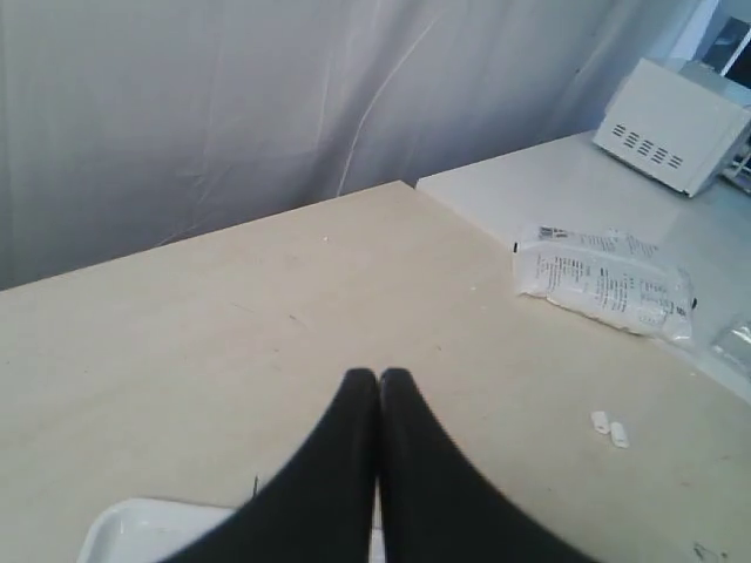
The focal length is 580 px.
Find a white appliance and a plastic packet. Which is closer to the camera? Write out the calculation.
White appliance: at (675, 123), depth ≈ 142.3 cm
Plastic packet: at (604, 283), depth ≈ 86.9 cm
Compare the depths: 86.9 < 142.3
Closer: plastic packet
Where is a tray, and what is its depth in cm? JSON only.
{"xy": [130, 529], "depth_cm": 42.9}
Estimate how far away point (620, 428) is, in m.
0.702
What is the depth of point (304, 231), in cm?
82.2
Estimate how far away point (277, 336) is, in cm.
63.8
